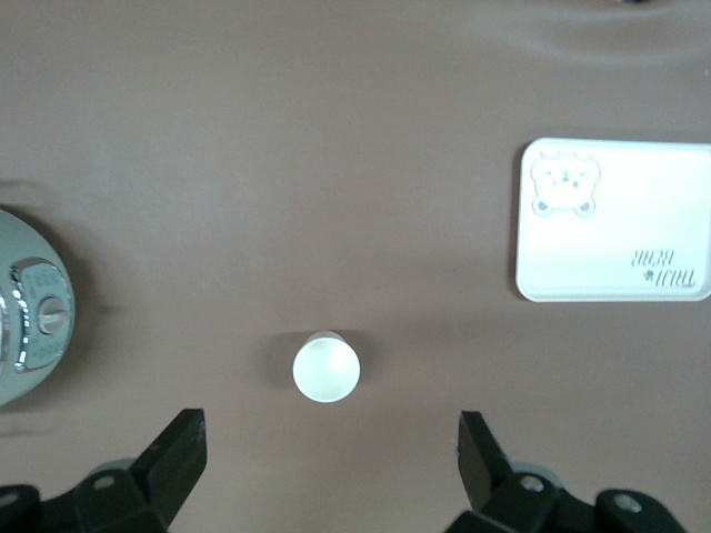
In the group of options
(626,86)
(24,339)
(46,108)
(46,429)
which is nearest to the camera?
(24,339)

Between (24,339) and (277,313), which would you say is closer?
(24,339)

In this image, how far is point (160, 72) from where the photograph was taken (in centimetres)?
52.9

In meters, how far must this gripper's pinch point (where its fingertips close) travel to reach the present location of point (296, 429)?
0.458

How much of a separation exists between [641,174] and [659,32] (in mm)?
194

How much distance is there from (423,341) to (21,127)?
57.4 cm

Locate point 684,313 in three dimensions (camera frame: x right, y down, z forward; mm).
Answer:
(484, 63, 633)

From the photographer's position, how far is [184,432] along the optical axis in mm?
134

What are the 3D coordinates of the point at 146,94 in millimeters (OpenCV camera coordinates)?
(-264, -219, 529)

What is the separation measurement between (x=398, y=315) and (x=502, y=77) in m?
0.350

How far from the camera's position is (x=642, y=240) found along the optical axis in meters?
0.613

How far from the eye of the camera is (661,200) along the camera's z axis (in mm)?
611

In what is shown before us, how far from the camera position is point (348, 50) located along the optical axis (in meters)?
0.549

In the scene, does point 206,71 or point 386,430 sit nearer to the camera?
point 206,71

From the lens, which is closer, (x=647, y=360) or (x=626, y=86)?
(x=626, y=86)

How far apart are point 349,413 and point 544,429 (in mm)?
290

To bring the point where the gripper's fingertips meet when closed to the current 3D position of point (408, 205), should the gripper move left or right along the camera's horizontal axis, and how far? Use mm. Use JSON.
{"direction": "right", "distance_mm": 76}

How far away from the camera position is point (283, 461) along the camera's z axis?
0.591 meters

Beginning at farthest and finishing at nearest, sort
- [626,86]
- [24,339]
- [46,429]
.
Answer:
[626,86], [46,429], [24,339]

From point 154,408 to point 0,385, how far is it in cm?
17.5

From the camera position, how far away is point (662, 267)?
24.47 inches

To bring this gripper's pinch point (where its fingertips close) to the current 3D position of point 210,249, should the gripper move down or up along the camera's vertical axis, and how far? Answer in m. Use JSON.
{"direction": "up", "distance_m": 0.091}

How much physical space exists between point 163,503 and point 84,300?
0.516m

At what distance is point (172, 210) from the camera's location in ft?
1.791

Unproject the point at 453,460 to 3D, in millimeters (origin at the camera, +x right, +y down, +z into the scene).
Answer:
(136, 272, 616)

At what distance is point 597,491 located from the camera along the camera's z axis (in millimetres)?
645

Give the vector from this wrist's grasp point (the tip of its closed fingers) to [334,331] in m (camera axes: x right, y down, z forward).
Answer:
(-0.022, 0.019, 0.418)
